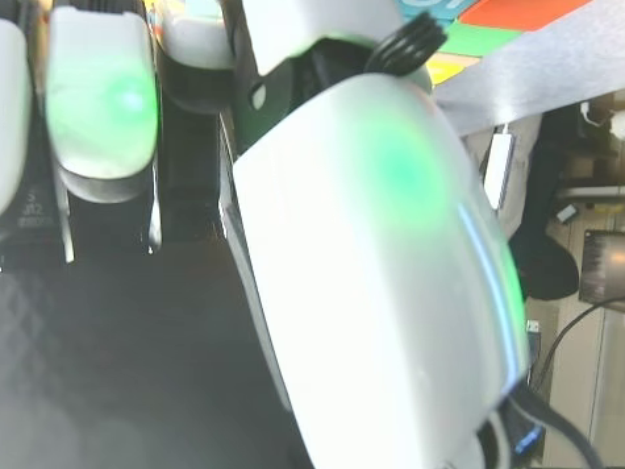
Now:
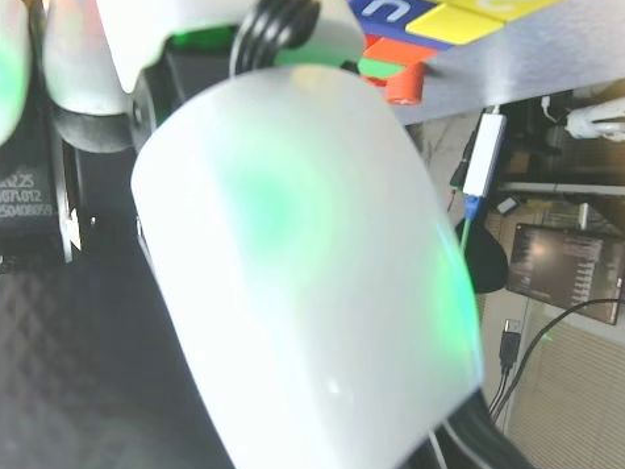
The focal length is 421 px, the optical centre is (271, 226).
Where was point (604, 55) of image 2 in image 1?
[568, 81]
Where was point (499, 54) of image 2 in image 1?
[480, 88]
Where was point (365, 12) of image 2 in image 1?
hidden
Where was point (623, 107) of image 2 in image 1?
out of view
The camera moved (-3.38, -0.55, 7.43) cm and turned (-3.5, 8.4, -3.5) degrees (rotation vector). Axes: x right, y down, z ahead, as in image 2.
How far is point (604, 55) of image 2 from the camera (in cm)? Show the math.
In image 1: (568, 81)
Lens distortion: too large to triangulate
Estimated depth ≈ 27.9 cm
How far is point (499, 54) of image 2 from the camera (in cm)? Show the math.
In image 1: (480, 88)
Lens distortion: small
With the camera's turn undone = (480, 88) rotated by (3.5, -8.4, 3.5) degrees = (419, 79)
Disparity in x = 419 − 499 = -80 px
Pixels from centre = 419 − 271 = 148 px
Depth = (focal length × move right − pixels from centre × move ahead) ÷ disparity = (421 × (-3.38) − 148 × 7.43) ÷ (-80) = (-1422.98 − 1099.64) ÷ (-80) = -2522.62 ÷ (-80) = 31.5 cm
